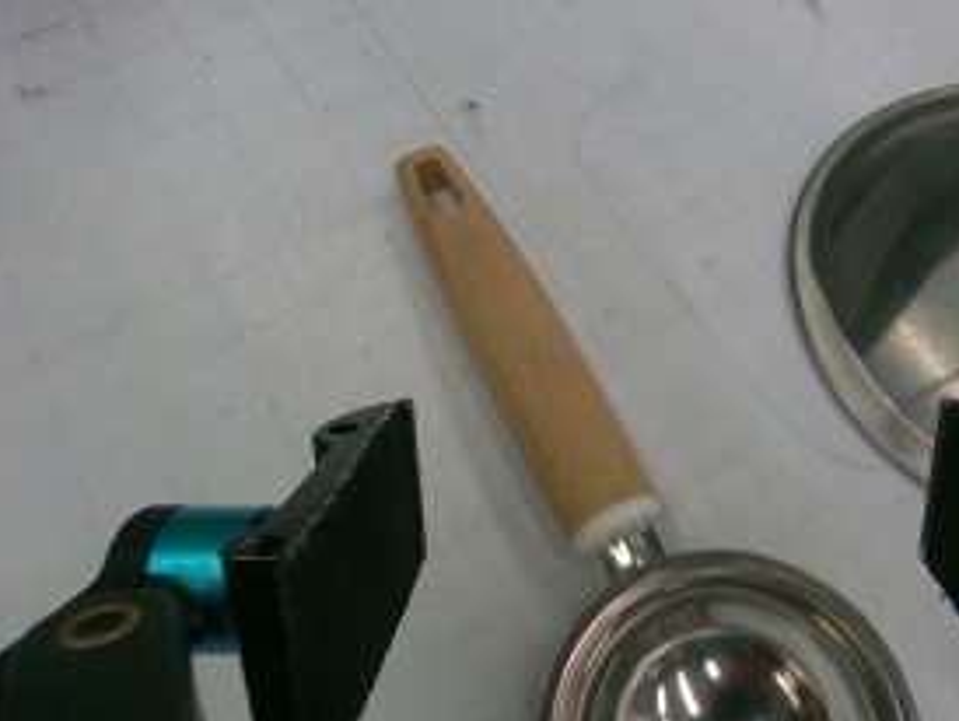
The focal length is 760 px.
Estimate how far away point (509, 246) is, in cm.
19.0
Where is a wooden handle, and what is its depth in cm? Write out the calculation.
Pixel: (530, 369)
Edge pixels: (474, 363), (557, 318)
Apparent size = √((557 - 474)² + (363 - 318)²) = 94 px
Physical size ≈ 2.2 cm
Depth = focal length · physical size / apparent size = 760 · 2.2 / 94 = 17.8 cm
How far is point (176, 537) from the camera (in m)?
0.077
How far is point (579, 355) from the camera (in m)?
0.175
